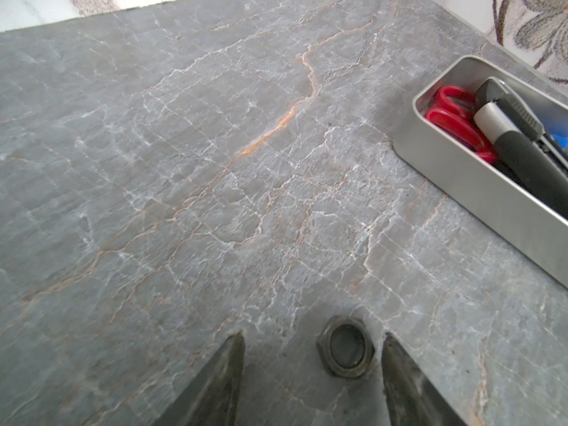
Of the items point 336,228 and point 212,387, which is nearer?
point 212,387

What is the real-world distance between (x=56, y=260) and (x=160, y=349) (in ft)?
0.213

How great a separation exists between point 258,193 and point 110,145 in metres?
0.092

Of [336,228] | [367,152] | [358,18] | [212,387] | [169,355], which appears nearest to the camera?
[212,387]

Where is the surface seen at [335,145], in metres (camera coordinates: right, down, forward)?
(0.035, -0.042, 0.154)

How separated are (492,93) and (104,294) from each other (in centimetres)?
23.9

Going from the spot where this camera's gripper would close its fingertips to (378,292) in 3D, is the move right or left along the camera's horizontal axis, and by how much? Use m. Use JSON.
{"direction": "right", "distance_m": 0.037}

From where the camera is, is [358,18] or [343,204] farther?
[358,18]

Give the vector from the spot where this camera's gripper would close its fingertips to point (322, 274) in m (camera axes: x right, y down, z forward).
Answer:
(0.010, -0.021, 0.023)

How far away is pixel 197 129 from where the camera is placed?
0.519 ft

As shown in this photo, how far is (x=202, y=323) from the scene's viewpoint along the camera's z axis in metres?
0.109

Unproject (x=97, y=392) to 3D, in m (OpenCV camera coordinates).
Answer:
(-0.070, 0.063, 0.100)

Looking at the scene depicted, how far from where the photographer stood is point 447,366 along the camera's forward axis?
9.9 centimetres

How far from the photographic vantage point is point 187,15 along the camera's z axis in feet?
0.707

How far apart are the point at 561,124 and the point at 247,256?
213 mm

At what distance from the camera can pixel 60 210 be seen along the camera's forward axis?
0.133 metres

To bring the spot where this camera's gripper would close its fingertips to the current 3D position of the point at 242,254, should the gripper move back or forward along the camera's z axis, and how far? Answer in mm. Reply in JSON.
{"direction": "forward", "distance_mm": 28}

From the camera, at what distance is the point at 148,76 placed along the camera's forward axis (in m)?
0.179

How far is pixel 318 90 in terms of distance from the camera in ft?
0.579

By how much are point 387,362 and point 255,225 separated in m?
0.083

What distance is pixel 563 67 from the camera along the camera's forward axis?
23.2 centimetres

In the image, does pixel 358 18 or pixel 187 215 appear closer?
pixel 187 215

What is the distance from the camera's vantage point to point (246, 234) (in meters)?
0.127

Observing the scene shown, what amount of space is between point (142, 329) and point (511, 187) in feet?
0.593

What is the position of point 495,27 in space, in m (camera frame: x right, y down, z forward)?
(0.269, -0.222, 0.271)

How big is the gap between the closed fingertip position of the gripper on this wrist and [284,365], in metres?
0.015

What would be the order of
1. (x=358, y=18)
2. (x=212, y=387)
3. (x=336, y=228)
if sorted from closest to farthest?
(x=212, y=387) < (x=336, y=228) < (x=358, y=18)
